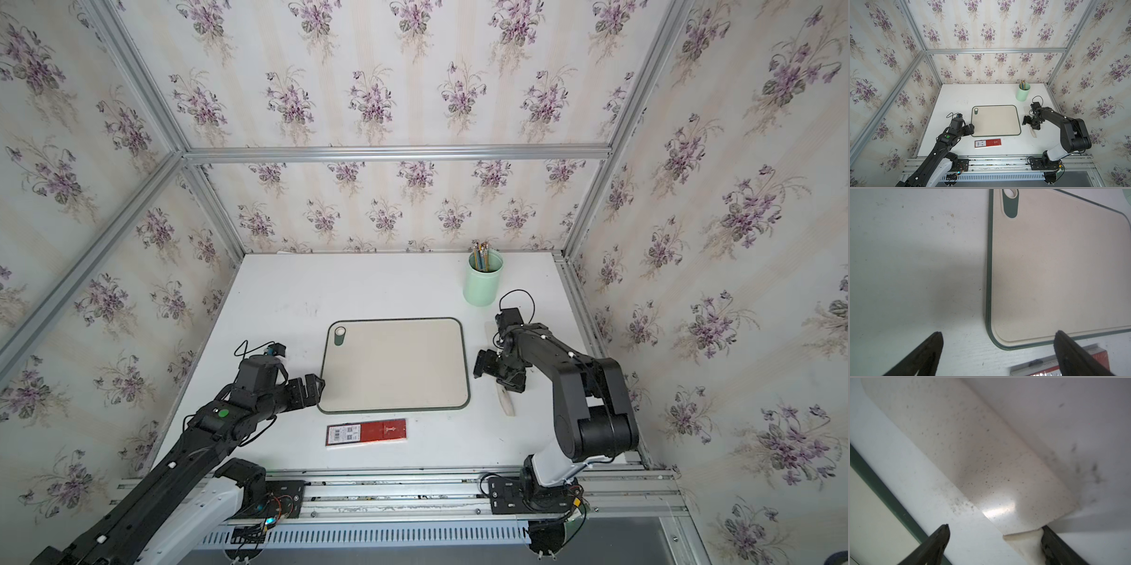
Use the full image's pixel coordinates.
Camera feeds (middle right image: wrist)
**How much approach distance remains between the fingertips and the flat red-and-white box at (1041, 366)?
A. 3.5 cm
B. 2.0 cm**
A

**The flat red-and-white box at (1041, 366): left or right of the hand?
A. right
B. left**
A

